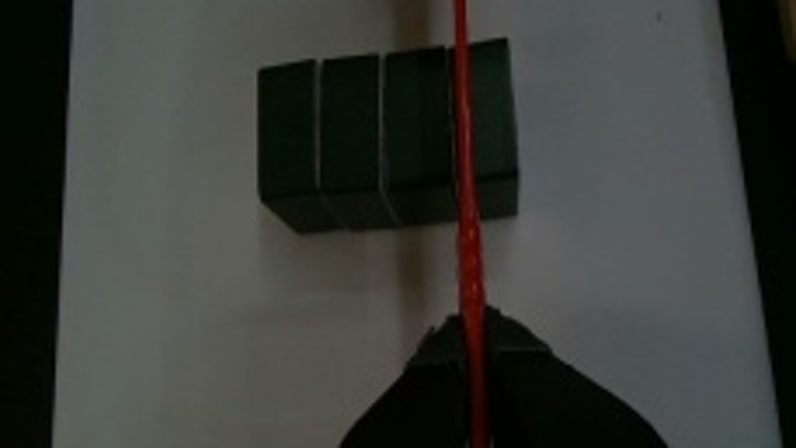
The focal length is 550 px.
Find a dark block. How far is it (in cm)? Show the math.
Position in the image: (290, 185)
Opposite edges: (258, 153), (313, 146)
Span in the image = sqrt((313 - 258)^2 + (153 - 146)^2) = 55 px
True span ≈ 1.7 cm
Depth = focal length * true span / span in the image = 550 * 1.7 / 55 = 17.0 cm
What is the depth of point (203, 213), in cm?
19.3
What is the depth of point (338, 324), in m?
0.183
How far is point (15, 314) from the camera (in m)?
0.194
